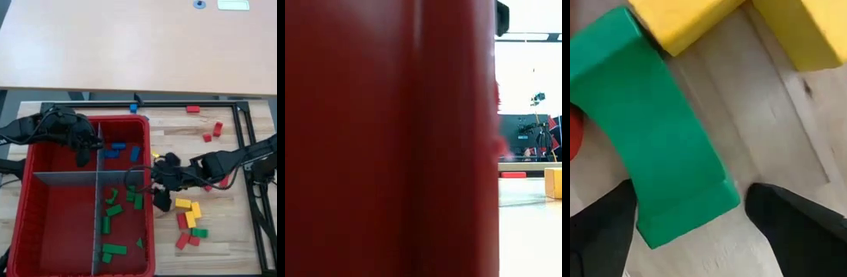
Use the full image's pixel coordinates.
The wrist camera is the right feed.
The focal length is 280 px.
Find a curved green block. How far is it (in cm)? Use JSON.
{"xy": [641, 124], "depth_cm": 8.6}
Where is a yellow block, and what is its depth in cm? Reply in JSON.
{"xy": [680, 16], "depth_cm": 6.3}
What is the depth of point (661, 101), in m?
0.084
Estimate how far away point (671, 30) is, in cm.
6.4
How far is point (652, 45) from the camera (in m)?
0.079
